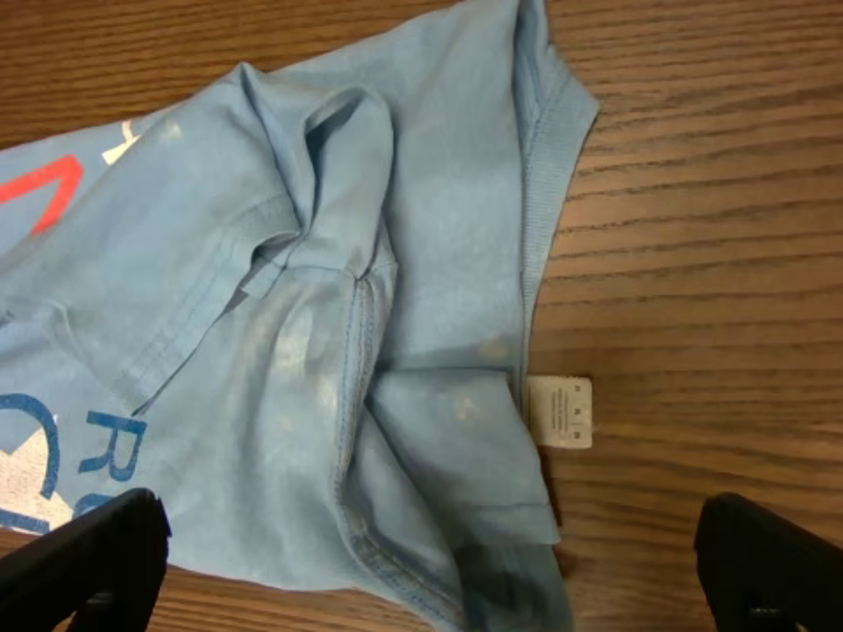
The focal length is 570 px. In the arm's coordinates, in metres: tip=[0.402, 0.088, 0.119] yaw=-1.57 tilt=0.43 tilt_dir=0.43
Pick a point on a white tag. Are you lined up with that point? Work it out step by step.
White tag: at (559, 394)
Where the gripper would land: (494, 393)
Error right in the image ~ 0.025 m
Error up in the image ~ 0.000 m
Image right, in the arm's axes = (cos(yaw), sin(yaw)) = (cos(-1.57), sin(-1.57)) = (0.001, -1.000)
Image up, in the arm's axes = (-sin(yaw), cos(yaw)) = (1.000, 0.001)
Move = error right * image right + error up * image up = 0.025 * (0.001, -1.000) + 0.000 * (1.000, 0.001) = (0.000, -0.025) m
New position = tip + move = (0.402, 0.088) + (0.000, -0.025) = (0.402, 0.063) m
Length of the move = sqrt(0.000**2 + (-0.025)**2) = 0.025 m
Lined up (within 0.02 m)? 0.025 >= 0.02, so no
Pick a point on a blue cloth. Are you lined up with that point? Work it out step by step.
Blue cloth: at (208, 288)
Where the gripper would land: (494, 393)
Error right in the image ~ -0.123 m
Error up in the image ~ 0.039 m
Image right, in the arm's axes = (cos(yaw), sin(yaw)) = (cos(-1.57), sin(-1.57)) = (0.001, -1.000)
Image up, in the arm's axes = (-sin(yaw), cos(yaw)) = (1.000, 0.001)
Move = error right * image right + error up * image up = -0.123 * (0.001, -1.000) + 0.039 * (1.000, 0.001) = (0.039, 0.123) m
New position = tip + move = (0.402, 0.088) + (0.039, 0.123) = (0.441, 0.211) m
Length of the move = sqrt(0.039**2 + 0.123**2) = 0.129 m
Lined up (within 0.02 m)? 0.129 >= 0.02, so no
